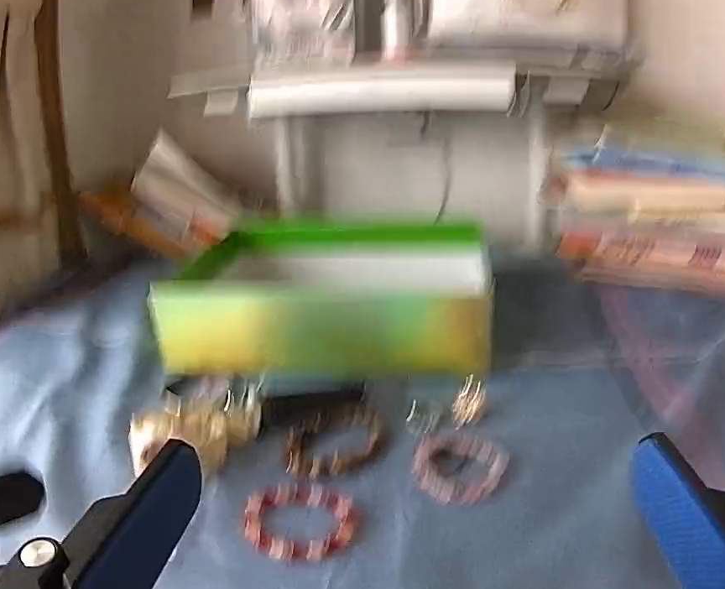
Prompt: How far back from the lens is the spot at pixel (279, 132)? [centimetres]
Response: 68.3

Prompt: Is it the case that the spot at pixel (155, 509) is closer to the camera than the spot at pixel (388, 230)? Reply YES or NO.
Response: YES.

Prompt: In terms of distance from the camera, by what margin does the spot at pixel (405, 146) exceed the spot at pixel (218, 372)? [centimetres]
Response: 31.2

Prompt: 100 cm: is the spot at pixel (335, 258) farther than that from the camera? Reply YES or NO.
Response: NO.

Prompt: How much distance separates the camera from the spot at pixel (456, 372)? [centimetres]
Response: 38.1

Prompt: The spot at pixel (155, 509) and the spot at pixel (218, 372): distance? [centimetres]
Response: 34.1

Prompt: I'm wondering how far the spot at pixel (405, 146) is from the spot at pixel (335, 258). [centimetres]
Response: 25.0

